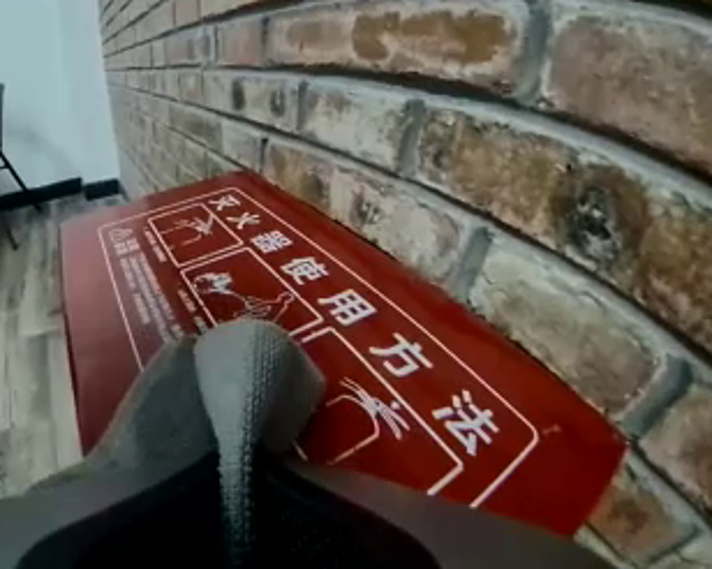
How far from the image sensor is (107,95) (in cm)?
124.9

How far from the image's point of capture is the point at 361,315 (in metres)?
0.176

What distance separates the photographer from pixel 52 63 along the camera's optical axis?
3.439 feet

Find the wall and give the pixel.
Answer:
[611,5]

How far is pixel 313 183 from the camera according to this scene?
296 mm

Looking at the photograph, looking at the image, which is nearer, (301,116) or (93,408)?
(93,408)

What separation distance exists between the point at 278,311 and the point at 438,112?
0.464ft

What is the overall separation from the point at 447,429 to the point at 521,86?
0.154 m

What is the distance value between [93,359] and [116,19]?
1.247 metres

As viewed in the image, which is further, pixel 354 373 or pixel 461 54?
pixel 461 54

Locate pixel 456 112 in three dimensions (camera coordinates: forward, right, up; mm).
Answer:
(184, 58, 91)

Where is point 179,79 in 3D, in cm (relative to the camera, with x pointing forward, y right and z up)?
(47.5, -27.2, 34.8)

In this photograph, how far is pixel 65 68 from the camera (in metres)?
1.074

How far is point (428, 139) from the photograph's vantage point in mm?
203

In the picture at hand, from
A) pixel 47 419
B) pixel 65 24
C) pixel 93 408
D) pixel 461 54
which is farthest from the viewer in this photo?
pixel 65 24

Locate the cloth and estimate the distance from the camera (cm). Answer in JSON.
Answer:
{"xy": [243, 378], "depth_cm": 10.1}

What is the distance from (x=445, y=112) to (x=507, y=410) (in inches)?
5.99

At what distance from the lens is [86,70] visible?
1141 mm

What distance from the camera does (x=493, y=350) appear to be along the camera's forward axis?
171 mm
